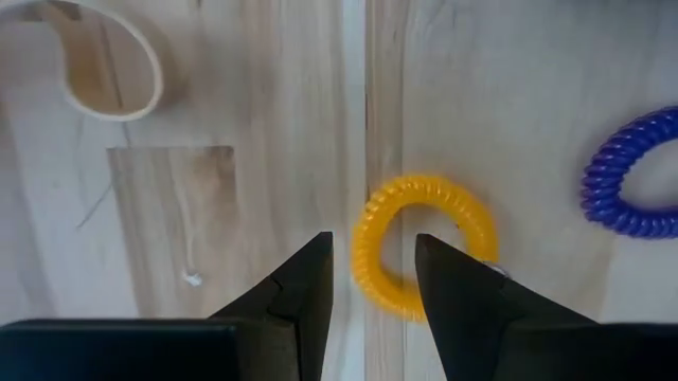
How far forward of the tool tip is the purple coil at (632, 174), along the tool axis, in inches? 0.5
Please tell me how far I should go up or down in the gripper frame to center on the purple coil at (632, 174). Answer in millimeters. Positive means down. -22
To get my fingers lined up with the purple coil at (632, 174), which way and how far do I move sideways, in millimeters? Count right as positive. +88
